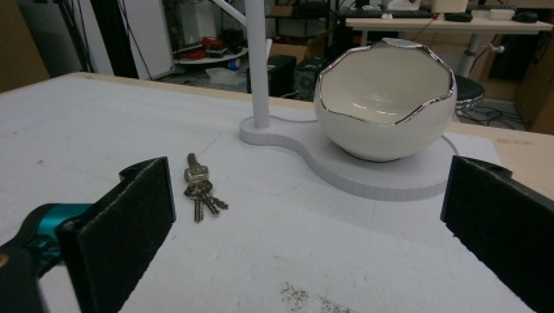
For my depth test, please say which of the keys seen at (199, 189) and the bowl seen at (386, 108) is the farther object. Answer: Farther: the bowl
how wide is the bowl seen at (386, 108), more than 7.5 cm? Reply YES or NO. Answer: YES
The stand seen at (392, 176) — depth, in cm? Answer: About 28 cm.
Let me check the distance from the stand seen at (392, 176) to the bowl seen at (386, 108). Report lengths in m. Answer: It's about 0.10 m.
